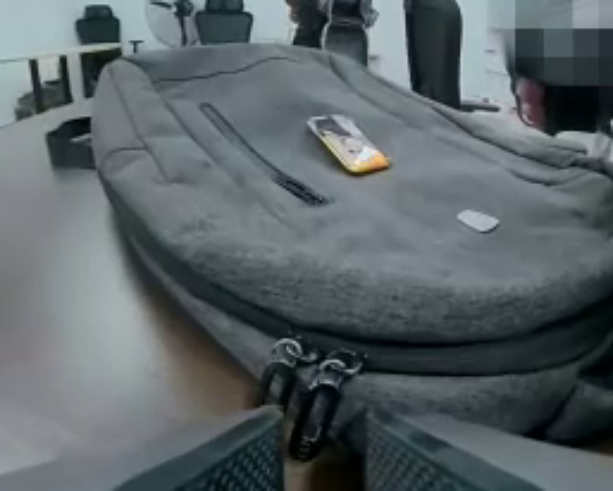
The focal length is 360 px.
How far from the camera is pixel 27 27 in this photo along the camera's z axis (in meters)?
2.504

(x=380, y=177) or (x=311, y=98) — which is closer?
(x=380, y=177)

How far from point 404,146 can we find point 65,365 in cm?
28.7

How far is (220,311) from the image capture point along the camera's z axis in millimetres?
129

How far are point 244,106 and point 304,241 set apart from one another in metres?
0.188

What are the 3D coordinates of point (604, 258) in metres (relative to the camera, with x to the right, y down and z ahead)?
(0.108, 0.005, 0.108)

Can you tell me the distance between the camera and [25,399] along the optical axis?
11.7 centimetres

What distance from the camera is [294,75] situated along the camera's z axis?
345 millimetres

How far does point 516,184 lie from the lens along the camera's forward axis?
0.238 metres

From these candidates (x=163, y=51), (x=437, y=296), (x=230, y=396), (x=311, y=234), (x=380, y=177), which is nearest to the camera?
(x=437, y=296)

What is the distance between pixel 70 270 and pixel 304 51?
0.355m

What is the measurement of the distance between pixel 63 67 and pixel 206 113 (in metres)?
3.308

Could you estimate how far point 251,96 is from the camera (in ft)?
1.017

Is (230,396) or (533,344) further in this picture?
(230,396)

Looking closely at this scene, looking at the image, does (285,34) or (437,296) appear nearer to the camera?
(437,296)

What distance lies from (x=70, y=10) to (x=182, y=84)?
4.062 metres

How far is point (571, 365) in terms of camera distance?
10.0 cm

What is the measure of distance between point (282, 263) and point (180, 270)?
0.158ft

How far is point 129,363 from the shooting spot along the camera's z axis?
14.1 centimetres

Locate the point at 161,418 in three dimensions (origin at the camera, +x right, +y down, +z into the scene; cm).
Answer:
(-5.4, 6.4, 12.2)

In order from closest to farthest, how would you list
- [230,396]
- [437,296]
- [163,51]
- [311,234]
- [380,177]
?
[437,296] < [230,396] < [311,234] < [380,177] < [163,51]

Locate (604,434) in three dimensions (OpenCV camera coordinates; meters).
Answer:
(0.119, 0.077, 0.110)

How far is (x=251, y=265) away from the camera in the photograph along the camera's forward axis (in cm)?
11.4
